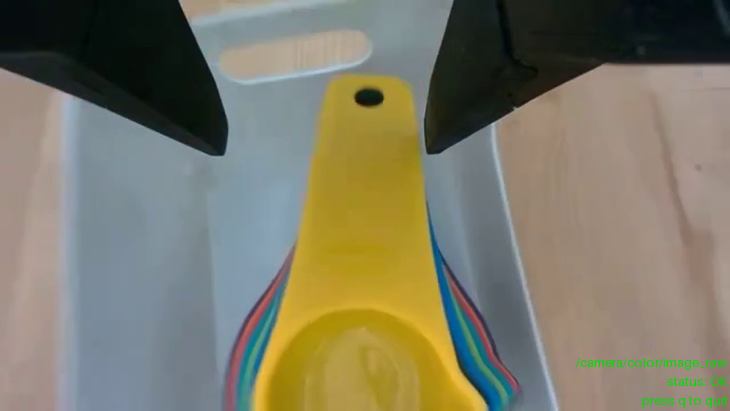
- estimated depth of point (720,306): 16 cm.
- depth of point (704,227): 17 cm.
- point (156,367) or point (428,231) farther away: Point (156,367).
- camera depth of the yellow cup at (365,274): 9 cm.
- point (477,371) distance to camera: 9 cm.
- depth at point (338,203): 10 cm.
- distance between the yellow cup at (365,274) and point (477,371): 4 cm.
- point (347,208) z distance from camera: 10 cm.
